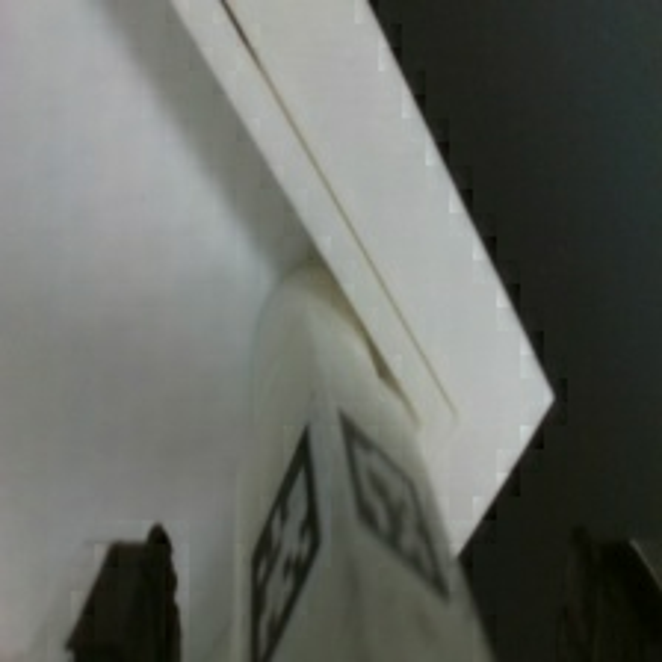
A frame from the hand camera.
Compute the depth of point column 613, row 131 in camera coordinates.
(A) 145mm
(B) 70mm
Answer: A
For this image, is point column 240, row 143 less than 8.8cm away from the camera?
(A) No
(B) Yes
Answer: A
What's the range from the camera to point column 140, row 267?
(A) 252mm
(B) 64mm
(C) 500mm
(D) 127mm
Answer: D
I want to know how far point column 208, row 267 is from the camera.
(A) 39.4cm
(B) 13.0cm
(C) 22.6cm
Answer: B
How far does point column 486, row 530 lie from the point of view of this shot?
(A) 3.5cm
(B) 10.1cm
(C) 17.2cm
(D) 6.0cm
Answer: C
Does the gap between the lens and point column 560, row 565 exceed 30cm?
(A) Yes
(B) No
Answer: B
